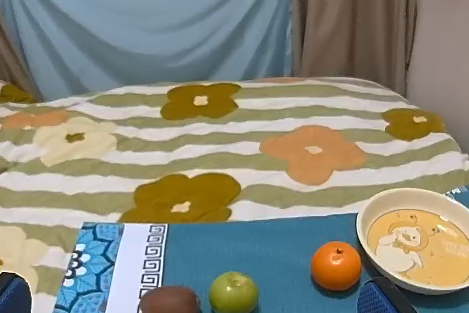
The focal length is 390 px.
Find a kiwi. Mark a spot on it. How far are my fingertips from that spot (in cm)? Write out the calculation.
Where the fingertips would meet: at (195, 267), depth ≈ 13.1 cm
Kiwi: at (172, 308), depth ≈ 38.7 cm
Ahead = object depth - fingertip depth = 38.7 - 13.1 = 25.6 cm
Right of the fingertips ≈ -2.4 cm
Down from the fingertips ≈ 11.4 cm
Distance = √(ahead² + right² + down²) = √(25.6² + (-2.4)² + 11.4²) = 28.1 cm
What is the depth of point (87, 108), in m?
1.335
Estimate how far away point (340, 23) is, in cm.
145.6
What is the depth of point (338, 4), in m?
1.400
